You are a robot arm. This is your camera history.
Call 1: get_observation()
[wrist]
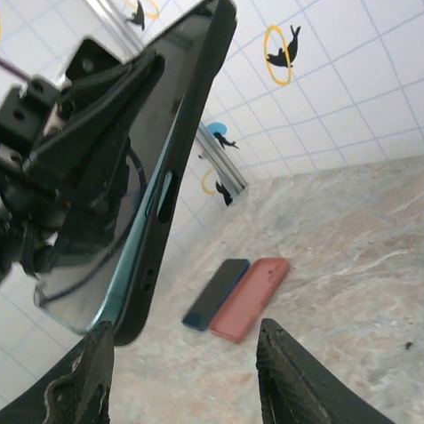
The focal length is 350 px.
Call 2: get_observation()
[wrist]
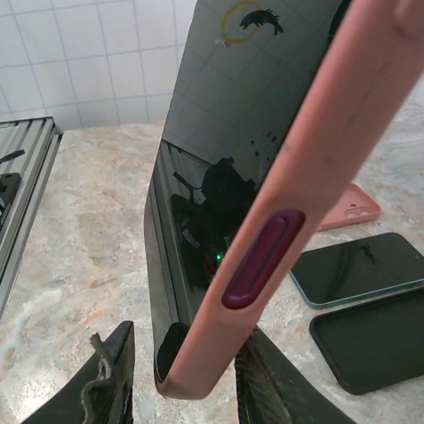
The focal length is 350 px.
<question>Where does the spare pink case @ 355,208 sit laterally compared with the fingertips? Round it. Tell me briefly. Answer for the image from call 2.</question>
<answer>About 22 cm right.</answer>
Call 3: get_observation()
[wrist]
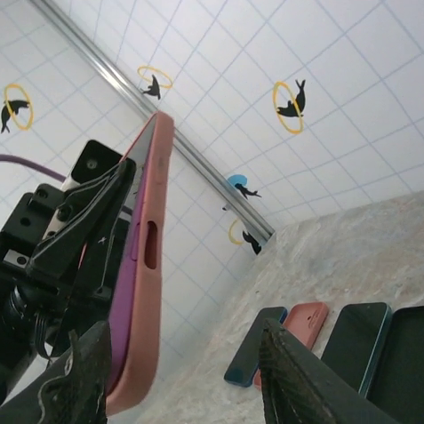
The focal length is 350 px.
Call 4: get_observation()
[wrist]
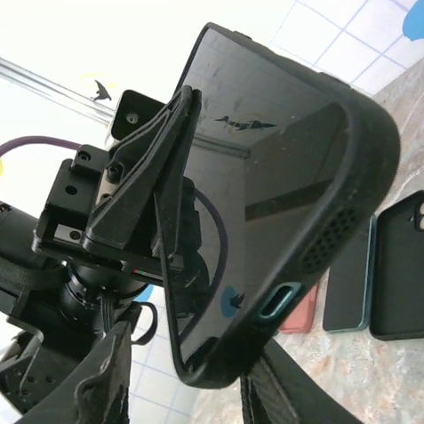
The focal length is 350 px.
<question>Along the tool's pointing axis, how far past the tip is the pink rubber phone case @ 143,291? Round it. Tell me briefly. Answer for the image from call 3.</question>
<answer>Roughly 2 cm.</answer>
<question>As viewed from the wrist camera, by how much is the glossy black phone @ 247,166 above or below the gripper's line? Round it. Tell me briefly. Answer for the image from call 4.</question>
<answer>A correction of 5 cm up.</answer>
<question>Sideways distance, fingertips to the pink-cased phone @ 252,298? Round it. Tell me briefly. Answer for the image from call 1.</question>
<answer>For the pink-cased phone @ 252,298: 10 cm right.</answer>
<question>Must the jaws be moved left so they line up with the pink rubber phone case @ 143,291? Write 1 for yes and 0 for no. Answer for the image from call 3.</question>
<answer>1</answer>
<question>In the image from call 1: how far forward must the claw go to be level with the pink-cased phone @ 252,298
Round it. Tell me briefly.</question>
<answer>Roughly 34 cm ahead of the tips.</answer>
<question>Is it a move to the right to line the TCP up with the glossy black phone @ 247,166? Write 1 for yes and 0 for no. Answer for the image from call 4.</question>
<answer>1</answer>
